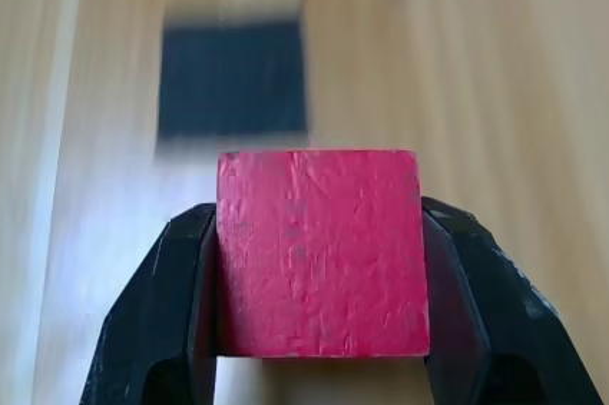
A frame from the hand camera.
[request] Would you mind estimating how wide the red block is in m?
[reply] 0.040
